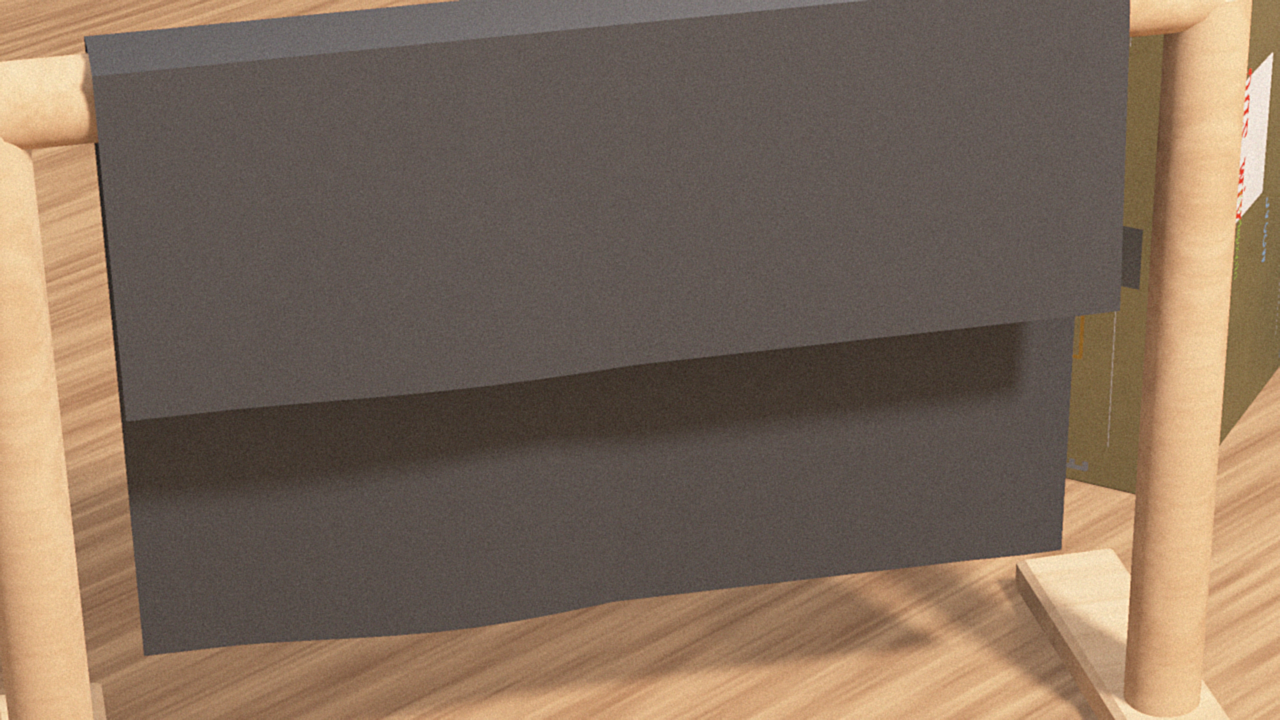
The spot at (1016, 389) has a depth from the camera of eighty-seven centimetres.
The spot at (1074, 291) lies at a distance from the spot at (1070, 494) of about twenty-two centimetres.
The camera sees the spot at (1022, 542) at a depth of eighty-nine centimetres.
